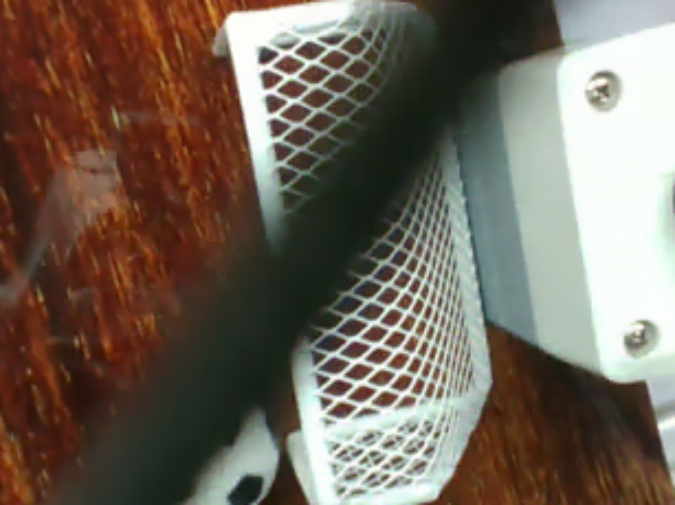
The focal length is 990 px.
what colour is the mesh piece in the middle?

The mesh piece is white.

distance from camera to the spot @ (399, 328)? Reply in plain English.

The camera is 21.7 cm from the spot @ (399, 328).

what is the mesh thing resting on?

It's resting on a brown wood-grain surface.

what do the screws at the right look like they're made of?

The screws look like they're made of metal.

I'd like the distance from the camera to the soccer ball @ (229, 490). Reply in plain English.

That's 27.2 cm.

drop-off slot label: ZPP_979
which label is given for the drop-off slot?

The drop-off slot label is ZPP_979.

depth of the point at (539, 200)
Reply in plain English.

Roughly 22.4 cm.

